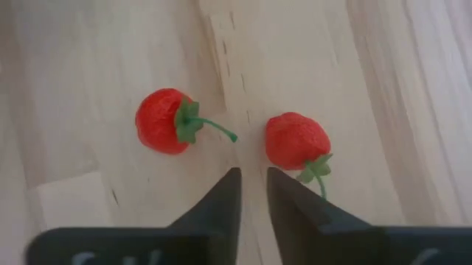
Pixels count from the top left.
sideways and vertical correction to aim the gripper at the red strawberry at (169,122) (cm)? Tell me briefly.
Translate 4.6 centimetres left and 1.5 centimetres up.
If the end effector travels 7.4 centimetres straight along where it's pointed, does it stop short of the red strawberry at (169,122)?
no
